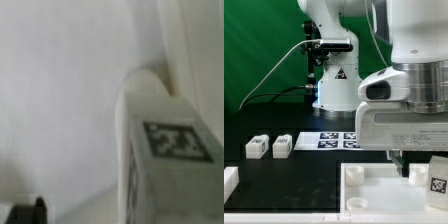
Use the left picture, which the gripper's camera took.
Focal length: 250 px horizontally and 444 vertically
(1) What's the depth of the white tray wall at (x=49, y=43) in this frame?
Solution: Somewhere near 5.4 in.
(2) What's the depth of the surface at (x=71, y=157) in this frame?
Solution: Somewhere near 5.9 in.
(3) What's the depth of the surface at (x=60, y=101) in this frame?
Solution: Somewhere near 5.6 in.
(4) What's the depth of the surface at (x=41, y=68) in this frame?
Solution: Somewhere near 5.5 in.
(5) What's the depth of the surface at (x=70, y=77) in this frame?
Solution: Somewhere near 5.6 in.
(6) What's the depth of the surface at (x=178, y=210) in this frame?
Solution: Somewhere near 2.4 in.
